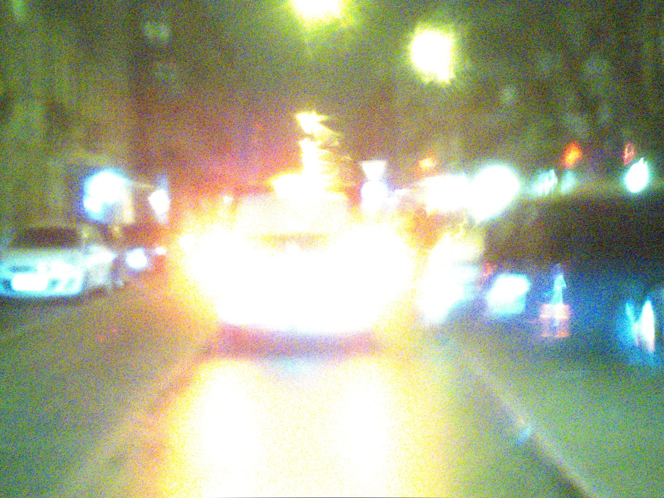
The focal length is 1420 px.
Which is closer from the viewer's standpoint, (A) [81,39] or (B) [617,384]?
(B) [617,384]

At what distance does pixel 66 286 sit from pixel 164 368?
36.3ft

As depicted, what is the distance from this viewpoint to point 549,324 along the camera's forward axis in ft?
48.0

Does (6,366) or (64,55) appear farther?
(64,55)

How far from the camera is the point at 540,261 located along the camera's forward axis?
15.0 metres

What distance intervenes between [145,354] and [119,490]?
25.2 ft

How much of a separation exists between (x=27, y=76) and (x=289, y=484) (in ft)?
104

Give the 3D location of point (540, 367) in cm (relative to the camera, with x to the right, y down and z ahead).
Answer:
(210, 118, 1435)

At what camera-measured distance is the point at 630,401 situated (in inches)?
445

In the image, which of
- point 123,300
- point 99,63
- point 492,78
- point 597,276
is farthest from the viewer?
point 492,78

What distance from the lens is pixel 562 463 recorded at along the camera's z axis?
9008 millimetres

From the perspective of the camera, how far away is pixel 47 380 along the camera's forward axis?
13.6 meters

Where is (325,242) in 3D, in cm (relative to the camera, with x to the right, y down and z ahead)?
(-7, -7, 1595)

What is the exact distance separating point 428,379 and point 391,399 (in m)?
1.40

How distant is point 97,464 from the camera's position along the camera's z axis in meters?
8.82

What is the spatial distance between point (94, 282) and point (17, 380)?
12305mm

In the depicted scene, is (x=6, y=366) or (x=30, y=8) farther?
(x=30, y=8)

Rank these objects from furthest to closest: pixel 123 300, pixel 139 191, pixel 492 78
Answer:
pixel 492 78
pixel 139 191
pixel 123 300

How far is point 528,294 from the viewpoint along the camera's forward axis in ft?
49.3

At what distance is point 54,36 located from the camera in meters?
43.4

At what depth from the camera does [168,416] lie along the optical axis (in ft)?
35.5

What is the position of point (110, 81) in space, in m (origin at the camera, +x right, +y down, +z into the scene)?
(-8.39, -6.27, 53.74)

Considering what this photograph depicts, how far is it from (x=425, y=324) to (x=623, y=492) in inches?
488
